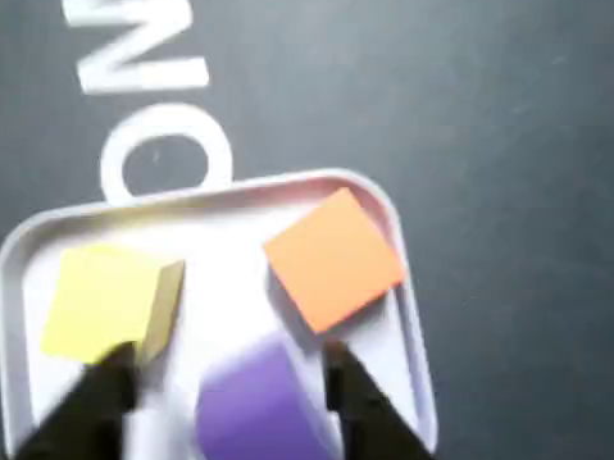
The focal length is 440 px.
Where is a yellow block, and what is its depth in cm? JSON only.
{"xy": [118, 294], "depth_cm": 11.4}
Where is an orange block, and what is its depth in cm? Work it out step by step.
Location: (335, 263)
Endpoints: (304, 218), (363, 305)
Size in pixels = sqrt((363 - 304)^2 + (305 - 218)^2) = 105 px
True size ≈ 2.6 cm
Distance = focal length * true size / size in pixels = 440 * 2.6 / 105 = 10.9 cm
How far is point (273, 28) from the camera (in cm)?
14.9
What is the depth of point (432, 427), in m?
0.12
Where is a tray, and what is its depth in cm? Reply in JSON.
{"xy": [218, 230], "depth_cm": 14.3}
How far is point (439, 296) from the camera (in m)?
0.14
